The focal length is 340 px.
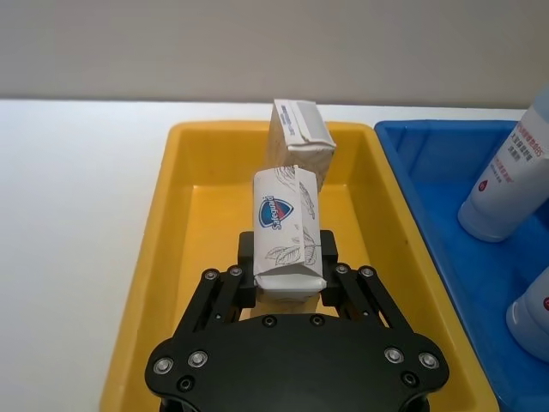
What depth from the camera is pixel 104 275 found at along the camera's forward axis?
0.277 m

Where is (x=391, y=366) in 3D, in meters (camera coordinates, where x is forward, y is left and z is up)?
(0.099, -0.035, -0.047)

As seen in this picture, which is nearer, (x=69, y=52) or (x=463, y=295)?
(x=463, y=295)

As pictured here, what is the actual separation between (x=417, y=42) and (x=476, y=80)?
0.120 meters

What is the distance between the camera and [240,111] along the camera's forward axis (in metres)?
0.429

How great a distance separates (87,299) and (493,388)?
0.272 m

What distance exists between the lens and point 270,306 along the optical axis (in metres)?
0.160

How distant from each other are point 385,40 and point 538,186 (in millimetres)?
248

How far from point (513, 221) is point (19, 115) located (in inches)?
20.56

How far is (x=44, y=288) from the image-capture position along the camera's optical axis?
0.870ft

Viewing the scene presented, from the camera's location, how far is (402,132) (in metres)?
0.320

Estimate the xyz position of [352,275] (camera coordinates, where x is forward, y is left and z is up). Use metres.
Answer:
(0.150, -0.035, -0.030)

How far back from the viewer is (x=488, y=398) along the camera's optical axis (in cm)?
15.3

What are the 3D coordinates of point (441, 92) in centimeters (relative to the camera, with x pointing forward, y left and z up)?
(47.1, -23.6, 16.1)

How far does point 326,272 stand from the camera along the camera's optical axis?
0.505 feet

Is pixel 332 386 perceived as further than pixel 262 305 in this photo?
No

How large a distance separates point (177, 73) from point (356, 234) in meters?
0.279

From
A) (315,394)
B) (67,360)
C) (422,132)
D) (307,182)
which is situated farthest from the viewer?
(422,132)

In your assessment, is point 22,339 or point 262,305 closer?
point 262,305

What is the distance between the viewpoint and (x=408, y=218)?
23.5 centimetres

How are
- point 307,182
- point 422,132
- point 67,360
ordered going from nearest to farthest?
point 307,182 < point 67,360 < point 422,132

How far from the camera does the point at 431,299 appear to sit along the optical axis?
19.2 centimetres

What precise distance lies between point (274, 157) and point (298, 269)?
8.9 centimetres
